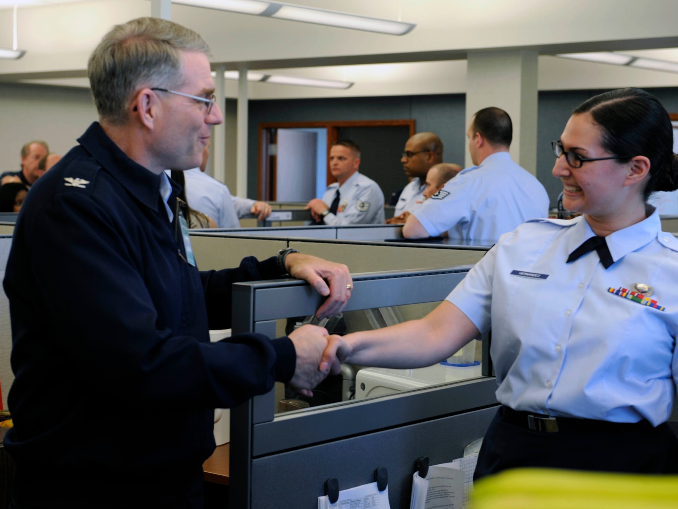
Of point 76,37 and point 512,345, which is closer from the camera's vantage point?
point 512,345

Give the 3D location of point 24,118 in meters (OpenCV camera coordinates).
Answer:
(-4.57, -1.97, 10.71)

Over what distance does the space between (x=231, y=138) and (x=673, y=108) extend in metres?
6.50

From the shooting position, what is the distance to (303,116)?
11263mm

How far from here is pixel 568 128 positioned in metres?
1.39

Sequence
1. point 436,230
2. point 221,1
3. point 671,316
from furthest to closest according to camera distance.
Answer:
point 221,1 → point 436,230 → point 671,316

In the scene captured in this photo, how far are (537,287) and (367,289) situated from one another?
313 mm

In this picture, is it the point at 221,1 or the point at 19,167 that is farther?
the point at 19,167

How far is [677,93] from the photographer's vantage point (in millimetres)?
9157

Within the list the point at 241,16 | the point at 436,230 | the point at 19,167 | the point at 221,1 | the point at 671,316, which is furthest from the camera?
the point at 19,167

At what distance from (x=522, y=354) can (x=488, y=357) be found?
1.13ft

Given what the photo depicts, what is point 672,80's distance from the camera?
888cm

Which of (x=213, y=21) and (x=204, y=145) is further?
(x=213, y=21)

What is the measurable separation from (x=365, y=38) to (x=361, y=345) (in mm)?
6382

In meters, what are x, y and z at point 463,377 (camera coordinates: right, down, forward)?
(0.30, 0.30, 1.78)

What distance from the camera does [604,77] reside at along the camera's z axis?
9.13 meters

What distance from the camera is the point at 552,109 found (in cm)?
962

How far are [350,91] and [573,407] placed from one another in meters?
9.53

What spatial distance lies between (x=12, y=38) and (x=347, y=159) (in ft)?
19.7

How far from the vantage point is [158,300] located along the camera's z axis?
110cm

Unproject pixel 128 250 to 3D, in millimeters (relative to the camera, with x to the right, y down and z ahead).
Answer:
(-304, -6, 1062)

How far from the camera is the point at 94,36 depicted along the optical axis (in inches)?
342

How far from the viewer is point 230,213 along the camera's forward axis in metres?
3.90
